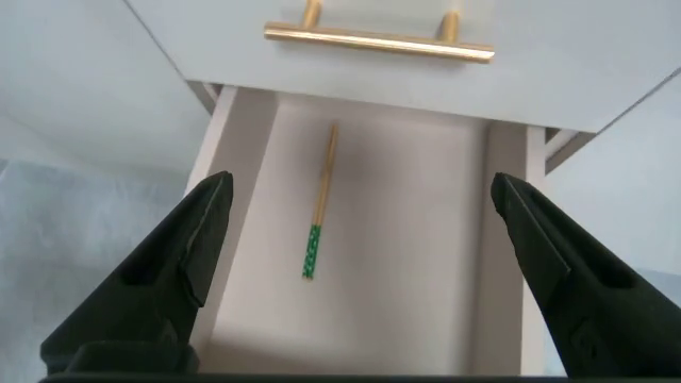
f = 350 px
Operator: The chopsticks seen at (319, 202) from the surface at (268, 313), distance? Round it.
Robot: roughly 0.15 m
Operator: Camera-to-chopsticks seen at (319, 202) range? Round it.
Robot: roughly 0.46 m
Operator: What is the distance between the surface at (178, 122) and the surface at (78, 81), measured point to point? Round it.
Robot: roughly 0.10 m
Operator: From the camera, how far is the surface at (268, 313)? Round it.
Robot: roughly 0.43 m
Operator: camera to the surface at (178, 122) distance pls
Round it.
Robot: roughly 0.42 m
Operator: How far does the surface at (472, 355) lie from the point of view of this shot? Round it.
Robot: roughly 0.39 m
